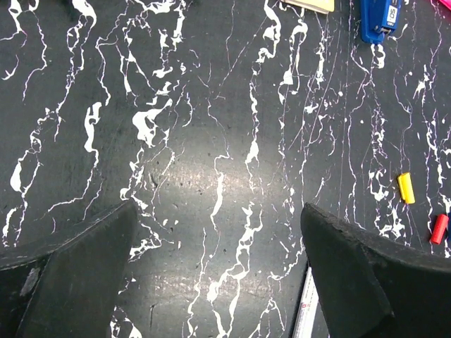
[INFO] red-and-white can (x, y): Not in frame
[INFO] pixel of the yellow cap: (406, 187)
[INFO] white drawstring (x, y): No white drawstring in this image
